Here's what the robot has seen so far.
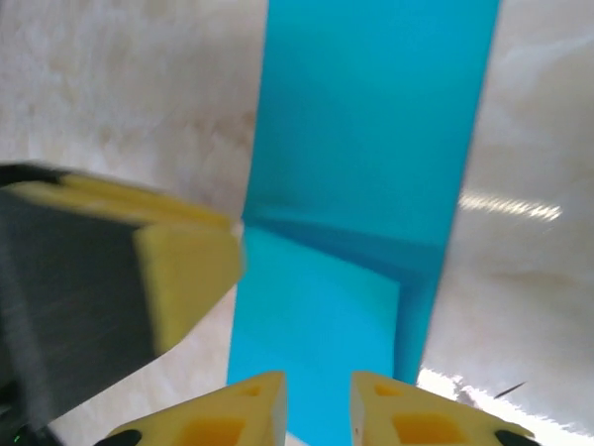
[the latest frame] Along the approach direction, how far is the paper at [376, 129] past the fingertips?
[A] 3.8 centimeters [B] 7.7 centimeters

[B] 7.7 centimeters

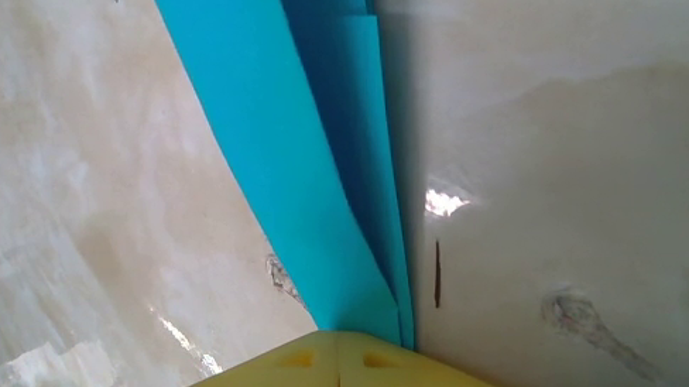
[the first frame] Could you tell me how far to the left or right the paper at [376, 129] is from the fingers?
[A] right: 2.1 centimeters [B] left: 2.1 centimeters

[A] right: 2.1 centimeters

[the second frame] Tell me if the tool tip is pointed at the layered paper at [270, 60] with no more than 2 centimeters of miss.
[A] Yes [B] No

[B] No

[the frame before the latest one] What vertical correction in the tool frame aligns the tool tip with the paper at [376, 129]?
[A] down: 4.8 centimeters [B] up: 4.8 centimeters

[B] up: 4.8 centimeters

